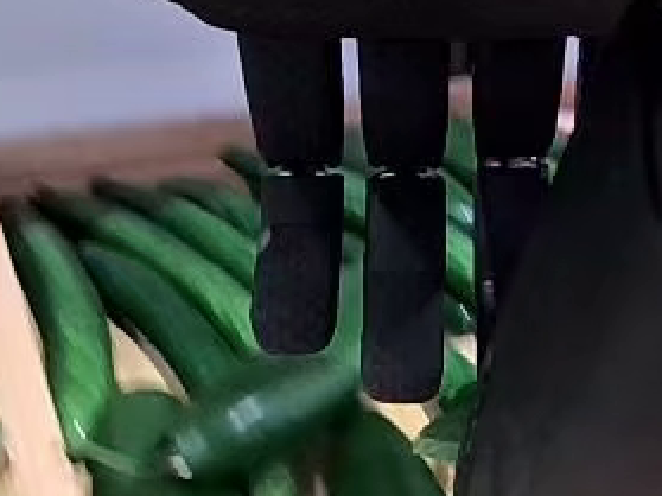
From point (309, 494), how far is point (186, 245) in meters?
0.18

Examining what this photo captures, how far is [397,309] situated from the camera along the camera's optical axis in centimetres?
14.6

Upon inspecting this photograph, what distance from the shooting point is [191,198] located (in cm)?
47.2

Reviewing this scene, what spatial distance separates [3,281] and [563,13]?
0.35m

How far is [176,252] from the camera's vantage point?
1.368ft

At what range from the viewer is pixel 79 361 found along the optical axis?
13.36 inches

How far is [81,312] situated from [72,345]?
0.03 metres

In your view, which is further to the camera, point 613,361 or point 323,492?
point 323,492

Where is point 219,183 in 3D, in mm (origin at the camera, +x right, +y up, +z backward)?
(-70, 41, -486)

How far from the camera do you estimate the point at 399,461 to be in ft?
0.94

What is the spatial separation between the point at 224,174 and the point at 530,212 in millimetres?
379

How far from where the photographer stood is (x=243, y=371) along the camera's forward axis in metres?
0.32

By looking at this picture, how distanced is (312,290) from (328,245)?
0.39 inches

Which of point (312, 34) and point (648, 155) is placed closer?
point (648, 155)

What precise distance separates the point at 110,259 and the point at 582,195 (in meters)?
0.38

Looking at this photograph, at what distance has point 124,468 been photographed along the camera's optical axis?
0.939 ft

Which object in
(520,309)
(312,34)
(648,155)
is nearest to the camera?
(648,155)

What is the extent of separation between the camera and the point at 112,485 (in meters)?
0.28

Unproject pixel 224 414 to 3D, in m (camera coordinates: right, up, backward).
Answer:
(-0.040, -0.065, -0.298)

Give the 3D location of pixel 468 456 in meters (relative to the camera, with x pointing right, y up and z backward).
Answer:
(0.019, -0.028, -0.097)

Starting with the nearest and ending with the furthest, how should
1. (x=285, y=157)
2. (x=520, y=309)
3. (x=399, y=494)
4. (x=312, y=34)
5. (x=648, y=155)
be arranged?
(x=648, y=155), (x=520, y=309), (x=312, y=34), (x=285, y=157), (x=399, y=494)

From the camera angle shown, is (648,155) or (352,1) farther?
(352,1)

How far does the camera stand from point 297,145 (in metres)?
0.14
